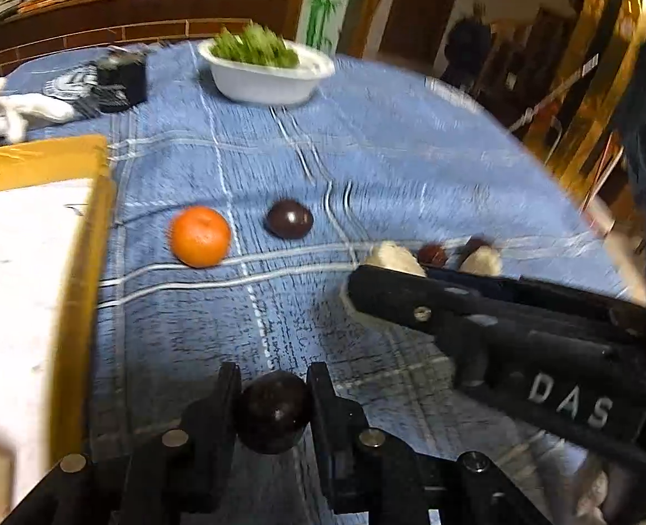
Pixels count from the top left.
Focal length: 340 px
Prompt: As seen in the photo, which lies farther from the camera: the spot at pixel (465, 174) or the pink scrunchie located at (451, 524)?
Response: Not in frame

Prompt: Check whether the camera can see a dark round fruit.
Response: Yes

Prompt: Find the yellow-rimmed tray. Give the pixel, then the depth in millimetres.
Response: (81, 310), 116 millimetres

